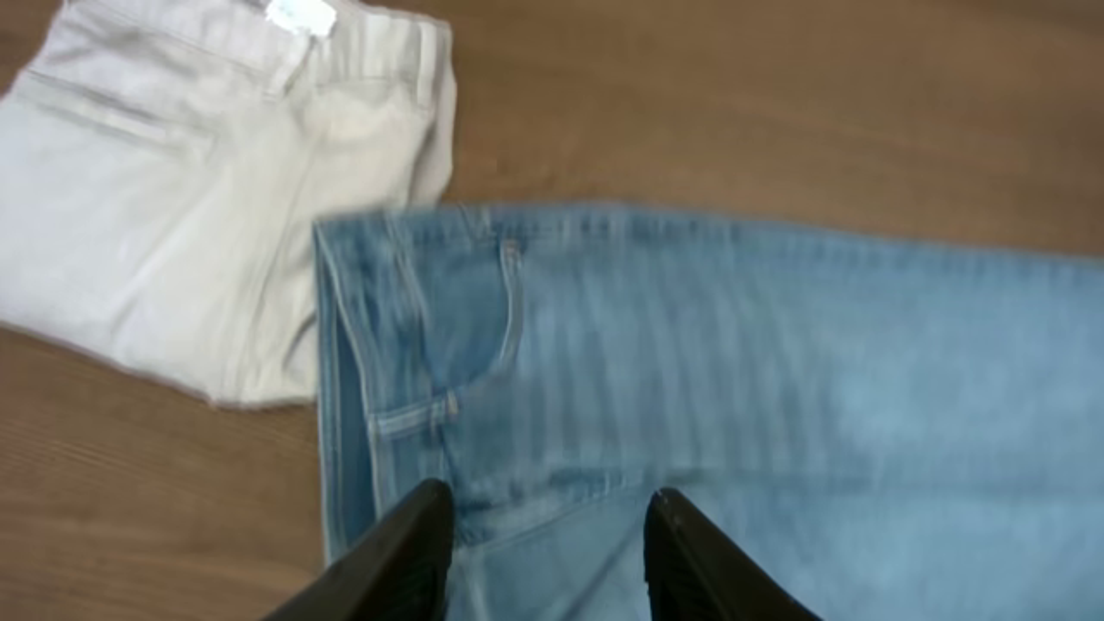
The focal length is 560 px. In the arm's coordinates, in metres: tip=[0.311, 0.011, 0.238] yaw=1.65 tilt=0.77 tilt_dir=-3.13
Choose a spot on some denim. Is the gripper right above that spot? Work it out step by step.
Denim: pixel (592, 352)
Spot straight below the gripper: (526, 495)
Error right in the image ≈ 0.040 m
Error up in the image ≈ 0.087 m
Image right, in the arm's axes = (cos(yaw), sin(yaw)) = (cos(1.65), sin(1.65)) = (-0.079, 0.997)
Image up, in the arm's axes = (-sin(yaw), cos(yaw)) = (-0.997, -0.079)
Move = error right × image right + error up × image up = 0.040 × (-0.079, 0.997) + 0.087 × (-0.997, -0.079) = (-0.090, 0.033) m
Goal = tip + move = (0.311, 0.011) + (-0.090, 0.033) = (0.221, 0.044) m
Distance to move = √((-0.090)² + 0.033²) = 0.096 m
Lined up (within 0.02 m)? 0.096 ≥ 0.02, so no
